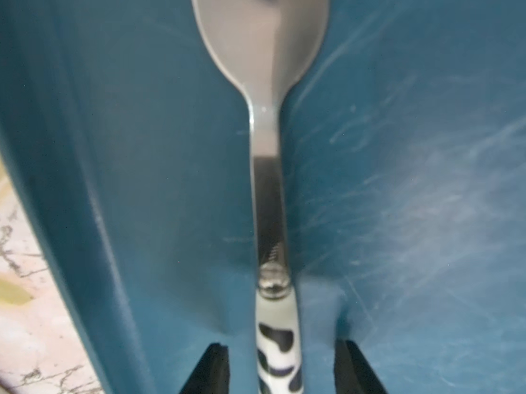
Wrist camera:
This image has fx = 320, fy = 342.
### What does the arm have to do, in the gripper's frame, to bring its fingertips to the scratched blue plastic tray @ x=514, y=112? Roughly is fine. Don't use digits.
right forty-four millimetres; up seventy-two millimetres; back two millimetres

